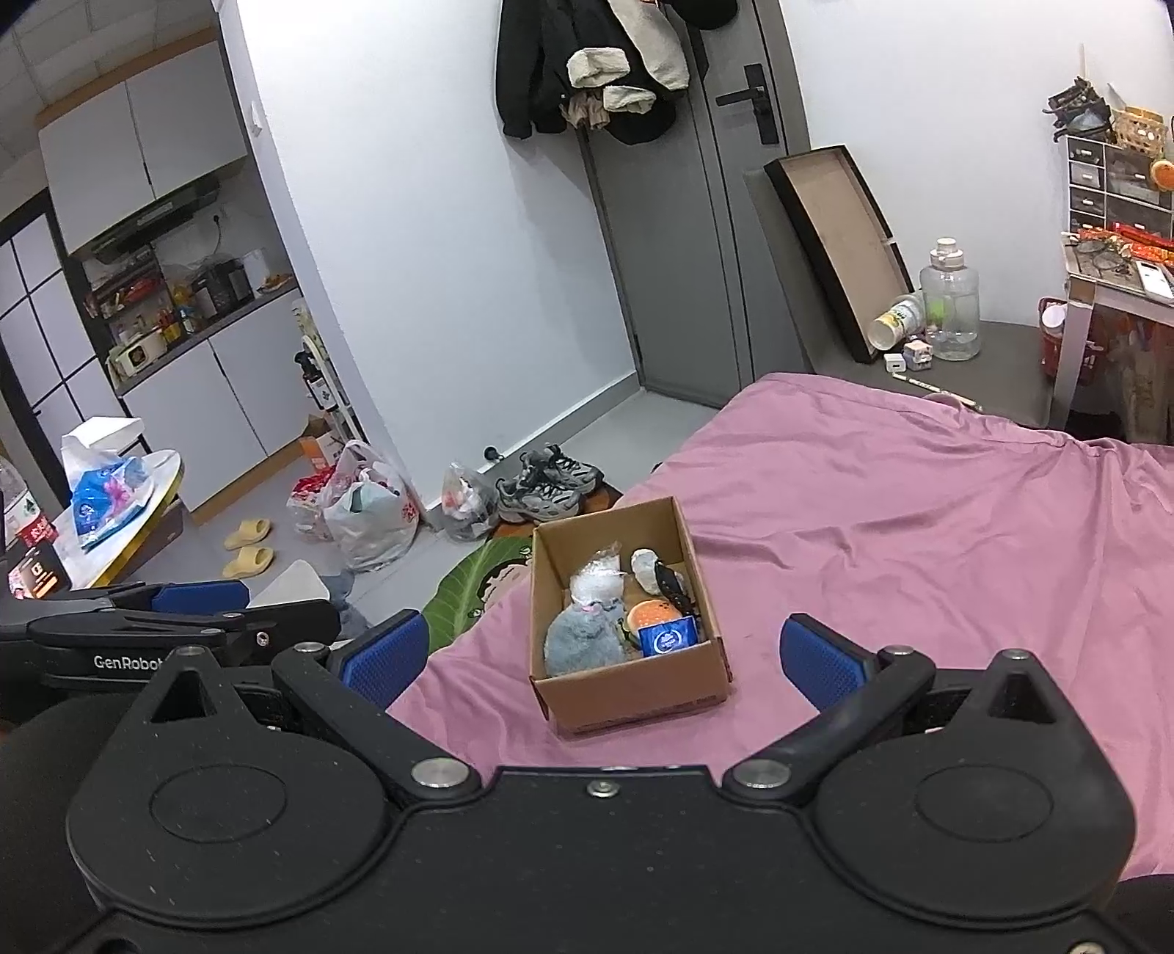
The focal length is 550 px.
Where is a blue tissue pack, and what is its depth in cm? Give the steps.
Location: (654, 637)
Opposite edges: (640, 644), (696, 630)
Size in the image = √((696 - 640)² + (644 - 630)²) = 58 px
Actual size ≈ 5.3 cm
Distance from the camera = focal length × actual size / size in the image = 550 × 5.3 / 58 = 50.3 cm
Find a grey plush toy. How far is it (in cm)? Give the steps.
Location: (585, 634)
Opposite edges: (545, 641), (619, 635)
Size in the image = √((619 - 545)² + (641 - 635)²) = 74 px
Actual size ≈ 6.5 cm
Distance from the camera = focal length × actual size / size in the image = 550 × 6.5 / 74 = 48.3 cm
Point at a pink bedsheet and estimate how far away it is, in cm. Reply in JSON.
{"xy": [939, 528], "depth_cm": 53.5}
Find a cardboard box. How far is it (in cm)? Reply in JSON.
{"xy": [682, 680], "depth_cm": 43.2}
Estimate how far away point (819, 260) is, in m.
0.899
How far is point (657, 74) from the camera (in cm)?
106.4
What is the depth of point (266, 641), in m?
0.167
